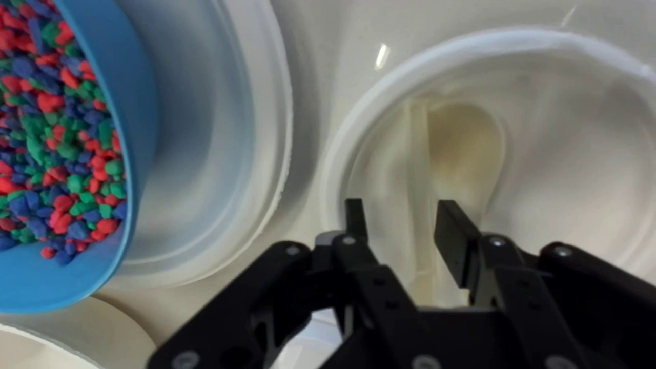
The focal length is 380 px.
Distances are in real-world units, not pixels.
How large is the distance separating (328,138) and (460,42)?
0.221 feet

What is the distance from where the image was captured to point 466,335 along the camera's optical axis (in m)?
0.09

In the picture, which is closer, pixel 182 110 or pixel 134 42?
pixel 134 42

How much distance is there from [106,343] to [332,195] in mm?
159

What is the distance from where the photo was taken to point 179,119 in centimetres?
18.0

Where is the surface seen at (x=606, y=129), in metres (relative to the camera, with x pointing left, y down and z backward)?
(-0.110, -0.023, -0.151)

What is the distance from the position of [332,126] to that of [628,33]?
0.12 m

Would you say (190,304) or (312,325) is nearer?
(312,325)

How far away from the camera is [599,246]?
0.573 ft

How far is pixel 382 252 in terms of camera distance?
0.618 ft

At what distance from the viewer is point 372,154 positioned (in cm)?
16.6

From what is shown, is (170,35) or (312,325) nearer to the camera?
(170,35)

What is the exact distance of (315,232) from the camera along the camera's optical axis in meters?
0.20

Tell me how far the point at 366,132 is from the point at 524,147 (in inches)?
2.62

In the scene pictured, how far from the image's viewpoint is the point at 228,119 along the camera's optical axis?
17.4 cm

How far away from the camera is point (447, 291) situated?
192 mm

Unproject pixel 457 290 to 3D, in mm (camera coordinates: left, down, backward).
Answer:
(-65, 54, -192)
